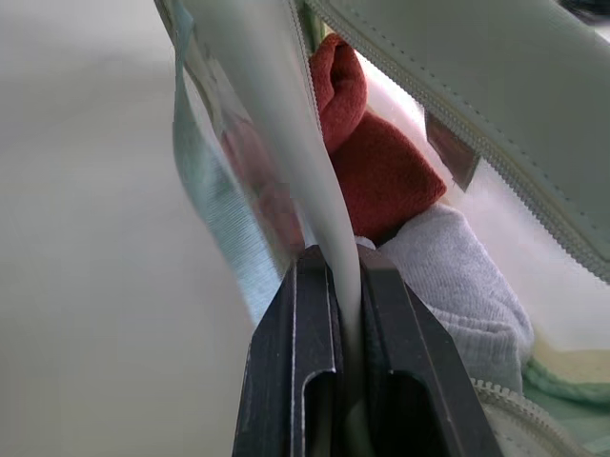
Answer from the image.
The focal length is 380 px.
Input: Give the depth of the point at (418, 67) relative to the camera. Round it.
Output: Measured from the camera, the point at (418, 67) is 8 cm away.
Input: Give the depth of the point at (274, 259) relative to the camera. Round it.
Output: Measured from the camera, the point at (274, 259) is 11 cm away.
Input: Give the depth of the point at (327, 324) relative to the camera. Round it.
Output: Measured from the camera, the point at (327, 324) is 6 cm away.
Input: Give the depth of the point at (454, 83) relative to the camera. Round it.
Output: Measured from the camera, the point at (454, 83) is 8 cm away.
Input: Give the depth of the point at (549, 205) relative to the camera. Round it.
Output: Measured from the camera, the point at (549, 205) is 7 cm away.
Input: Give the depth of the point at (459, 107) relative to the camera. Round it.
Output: Measured from the camera, the point at (459, 107) is 8 cm away.
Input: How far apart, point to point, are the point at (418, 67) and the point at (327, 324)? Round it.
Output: The point at (418, 67) and the point at (327, 324) sit about 6 cm from each other.
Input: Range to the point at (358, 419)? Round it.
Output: The point at (358, 419) appears at a camera distance of 6 cm.
